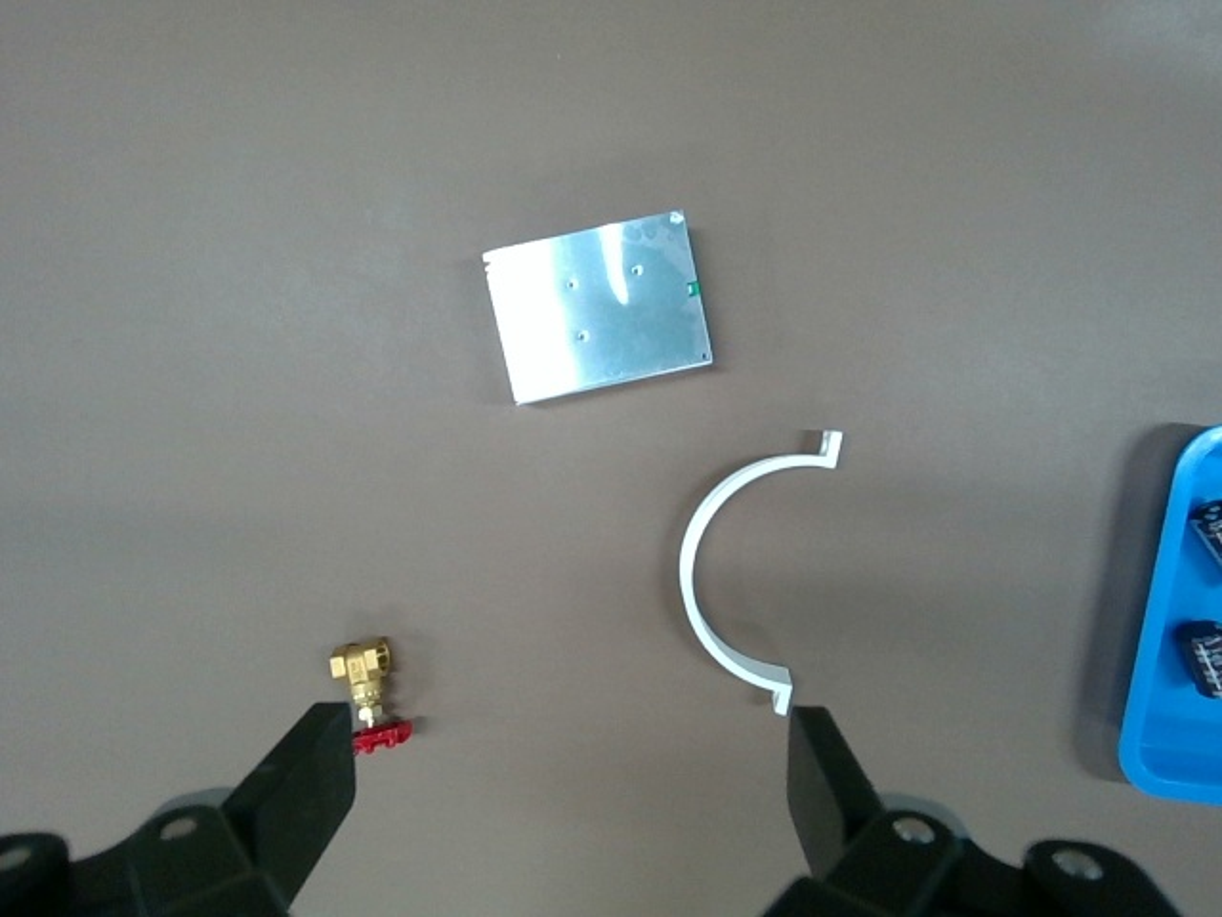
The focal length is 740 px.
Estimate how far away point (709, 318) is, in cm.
50.9
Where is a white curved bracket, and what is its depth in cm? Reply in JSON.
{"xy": [690, 566], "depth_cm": 50.4}
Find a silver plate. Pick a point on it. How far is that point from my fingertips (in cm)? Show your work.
Where the fingertips would meet: at (570, 746), depth ≈ 16.4 cm
Silver plate: at (596, 308), depth ≈ 47.0 cm
Ahead = object depth − fingertip depth = 47.0 − 16.4 = 30.6 cm
Right of the fingertips ≈ -0.3 cm
Down from the fingertips ≈ -16.3 cm
Total distance = √(ahead² + right² + down²) = √(30.6² + (-0.3)² + (-16.3)²) = 34.7 cm
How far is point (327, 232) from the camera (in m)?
0.503
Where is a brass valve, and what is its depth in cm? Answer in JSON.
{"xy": [365, 681], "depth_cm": 51.4}
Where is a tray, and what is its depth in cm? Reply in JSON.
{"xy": [1169, 633], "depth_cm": 52.7}
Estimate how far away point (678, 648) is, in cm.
53.4
